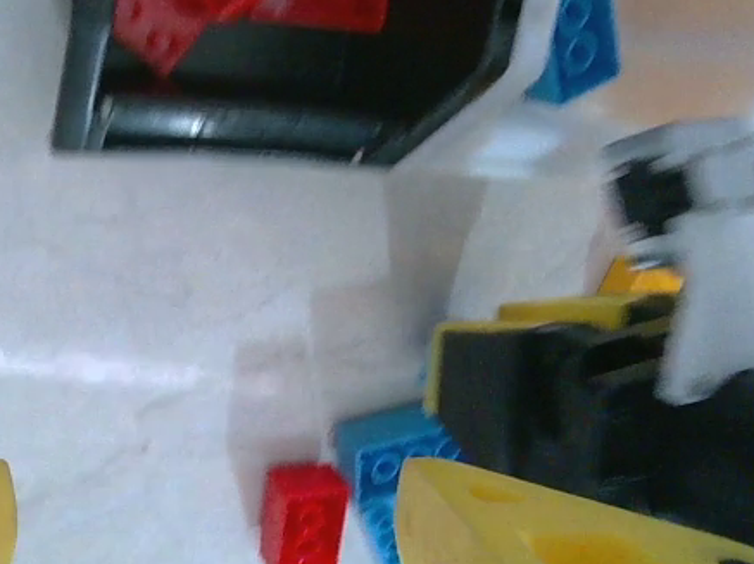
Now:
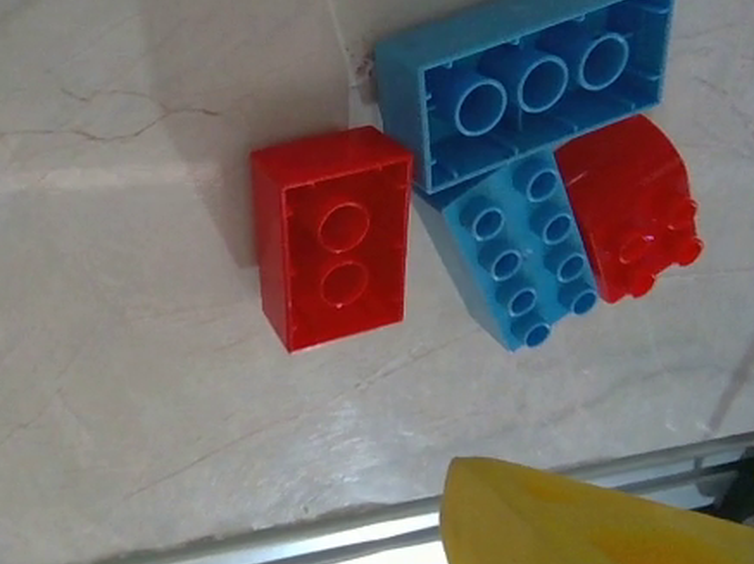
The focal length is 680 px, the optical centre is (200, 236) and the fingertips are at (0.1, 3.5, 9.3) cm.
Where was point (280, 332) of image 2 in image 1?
out of view
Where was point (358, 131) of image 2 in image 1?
[323, 468]
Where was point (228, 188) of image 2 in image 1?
[252, 484]
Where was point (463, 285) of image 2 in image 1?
[371, 553]
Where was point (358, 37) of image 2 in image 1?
[329, 418]
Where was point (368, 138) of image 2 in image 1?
[329, 473]
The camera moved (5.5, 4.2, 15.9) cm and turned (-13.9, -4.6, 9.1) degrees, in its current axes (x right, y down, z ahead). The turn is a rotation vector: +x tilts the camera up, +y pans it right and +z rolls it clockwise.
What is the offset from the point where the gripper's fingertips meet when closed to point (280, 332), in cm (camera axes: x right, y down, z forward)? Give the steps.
Match in image 1: out of view, so can't triangulate
Depth by eye ≈ 17.0 cm
Right of the camera = (x - centre x) × depth / focal length = (280 - 200) × 17.0 / 680 = 2.0 cm
Down from the camera = (y - centre y) × depth / focal length = (332 - 236) × 17.0 / 680 = 2.4 cm
Offset = (right, down, depth) - fingertips = (2.0, 2.4, 17.0) - (0.1, 3.5, 9.3) = (1.9, -1.1, 7.7) cm
If I closed now, would that point be between the fingertips? no
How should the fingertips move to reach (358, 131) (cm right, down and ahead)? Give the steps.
Match in image 1: (323, 468)
Lens distortion: small
Corrected for the turn = (323, 468) rotated by (13.9, 4.6, -9.1) degrees = (395, 272)
Shift in y = 272 - 131 = 141 px
Pixels from centre = 272 - 236 = 36 px
Depth = (focal length × move down - pixels from centre × move ahead) / shift = (680 × 4.2 - 36 × 15.9) / 141 = (2856 - 572.4) / 141 = 2283.6 / 141 = 16.2 cm
Right of the camera = (x - centre x) × depth / focal length = (358 - 200) × 16.2 / 680 = 3.8 cm
Down from the camera = (y - centre y) × depth / focal length = (131 - 236) × 16.2 / 680 = -2.5 cm
Offset = (right, down, depth) - fingertips = (3.8, -2.5, 16.2) - (0.1, 3.5, 9.3) = (3.7, -6.0, 6.9) cm
If I closed now, would that point be between the fingertips? no
